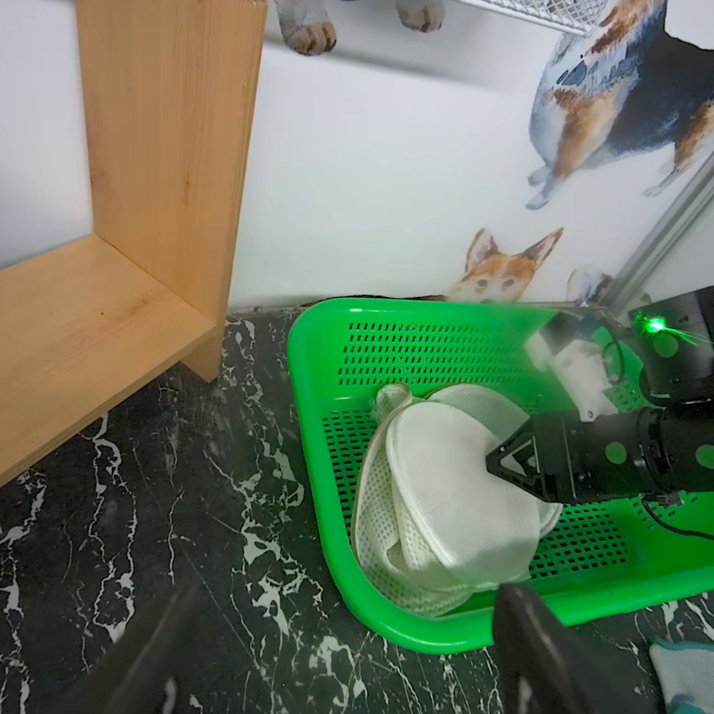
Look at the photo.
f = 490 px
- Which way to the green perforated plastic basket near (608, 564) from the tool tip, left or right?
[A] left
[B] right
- B
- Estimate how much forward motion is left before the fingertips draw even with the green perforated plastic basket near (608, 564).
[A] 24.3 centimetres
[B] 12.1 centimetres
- A
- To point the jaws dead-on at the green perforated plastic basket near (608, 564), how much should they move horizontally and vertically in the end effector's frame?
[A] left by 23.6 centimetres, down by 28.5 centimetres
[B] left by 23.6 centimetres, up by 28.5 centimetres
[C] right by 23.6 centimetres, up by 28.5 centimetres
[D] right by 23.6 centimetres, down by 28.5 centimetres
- D
